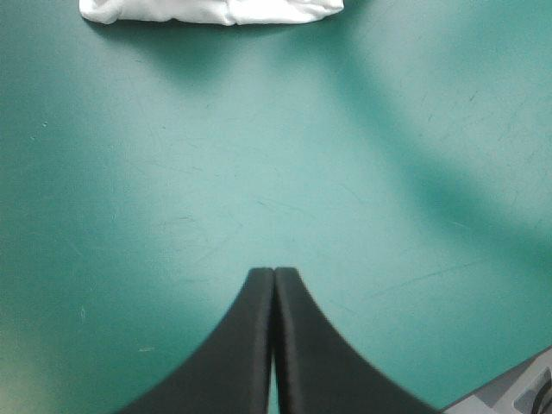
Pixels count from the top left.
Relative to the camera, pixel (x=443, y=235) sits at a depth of 37 centimetres.
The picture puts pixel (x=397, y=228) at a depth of 36 centimetres.
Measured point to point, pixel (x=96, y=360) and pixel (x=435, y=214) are 29 centimetres apart.
